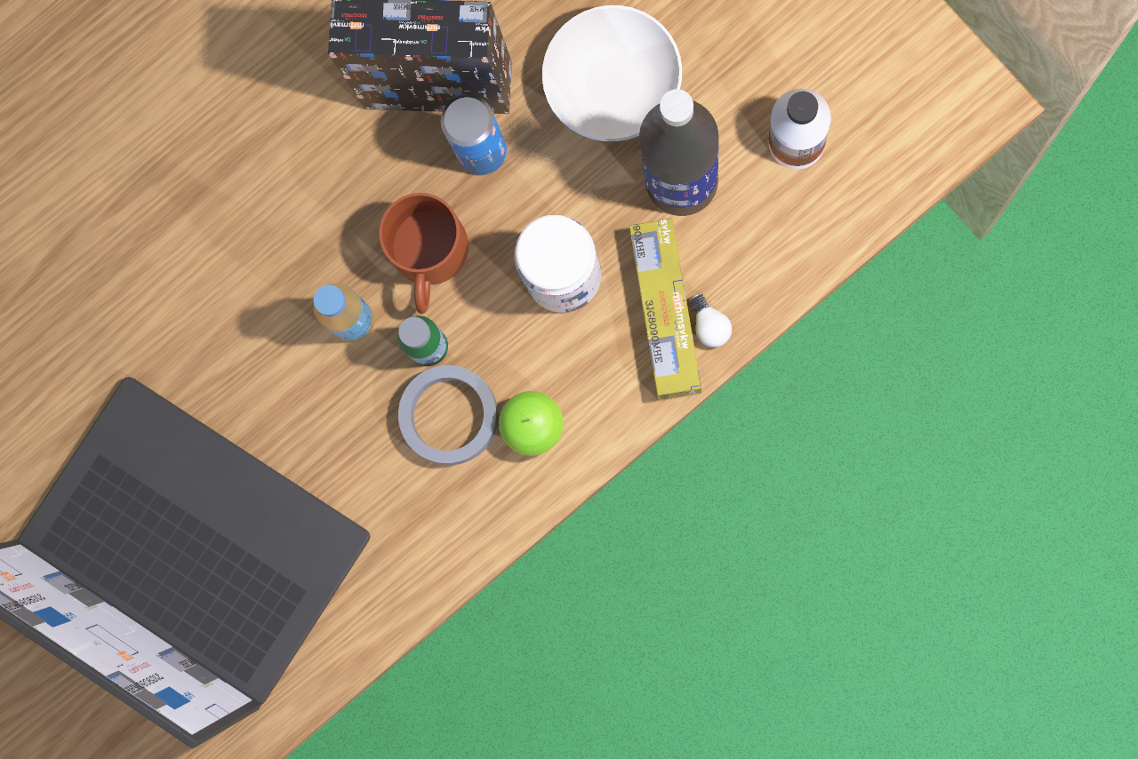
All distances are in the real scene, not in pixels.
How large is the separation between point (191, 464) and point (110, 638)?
0.207m

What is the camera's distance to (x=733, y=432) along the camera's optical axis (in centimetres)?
285.4

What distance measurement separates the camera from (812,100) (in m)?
1.935

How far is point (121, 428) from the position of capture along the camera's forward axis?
2.077 m

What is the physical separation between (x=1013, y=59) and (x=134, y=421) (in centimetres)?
102.6

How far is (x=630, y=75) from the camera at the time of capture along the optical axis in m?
2.093

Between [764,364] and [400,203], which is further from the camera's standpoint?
[764,364]

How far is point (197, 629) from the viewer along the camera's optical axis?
2.045 m

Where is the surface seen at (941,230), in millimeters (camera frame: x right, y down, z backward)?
(538, -215, -2869)

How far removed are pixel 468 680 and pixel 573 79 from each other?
1.065 metres

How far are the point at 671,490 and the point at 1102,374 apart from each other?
0.635m

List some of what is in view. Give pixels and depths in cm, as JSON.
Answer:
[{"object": "bulb", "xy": [710, 323], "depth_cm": 202.2}, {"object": "box", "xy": [420, 52], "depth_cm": 190.1}]

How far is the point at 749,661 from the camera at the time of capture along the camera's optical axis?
2.812 meters

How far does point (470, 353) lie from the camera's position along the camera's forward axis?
207.3cm

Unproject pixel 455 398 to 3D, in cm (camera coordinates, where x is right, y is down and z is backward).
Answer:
(-11.8, 2.0, -206.8)

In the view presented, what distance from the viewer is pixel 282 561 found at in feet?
6.718

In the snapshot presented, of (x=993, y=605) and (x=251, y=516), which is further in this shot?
(x=993, y=605)

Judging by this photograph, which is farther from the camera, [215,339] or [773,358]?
[773,358]
